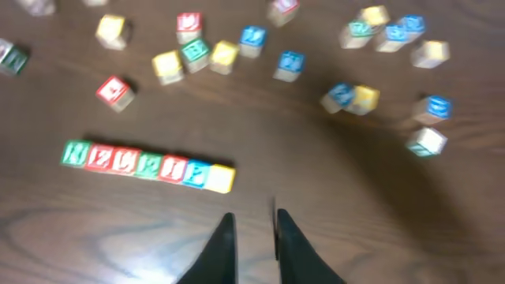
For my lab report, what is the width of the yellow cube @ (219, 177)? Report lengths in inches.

I'd put it at 1.3 in.

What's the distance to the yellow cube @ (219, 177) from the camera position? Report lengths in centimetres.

Close to 32.8 cm.

